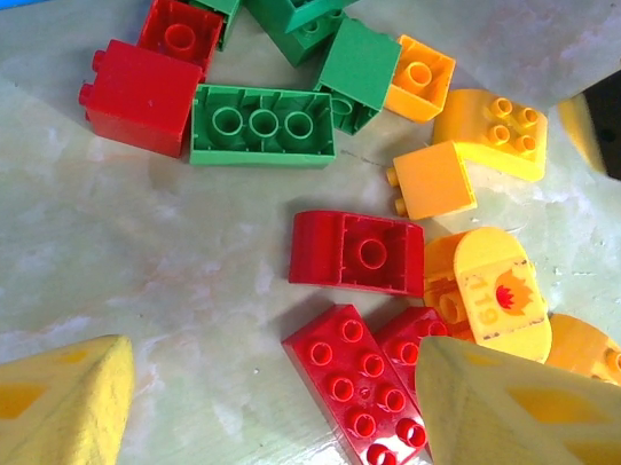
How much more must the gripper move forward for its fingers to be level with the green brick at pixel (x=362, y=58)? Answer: about 14.1cm
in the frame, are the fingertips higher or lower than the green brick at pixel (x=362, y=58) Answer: lower
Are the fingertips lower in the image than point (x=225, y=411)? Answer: nope
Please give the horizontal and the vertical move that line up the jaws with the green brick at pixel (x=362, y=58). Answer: 3.9cm right / 2.5cm up
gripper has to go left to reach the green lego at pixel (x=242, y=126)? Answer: yep
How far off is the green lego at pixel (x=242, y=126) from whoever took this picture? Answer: about 20.2cm
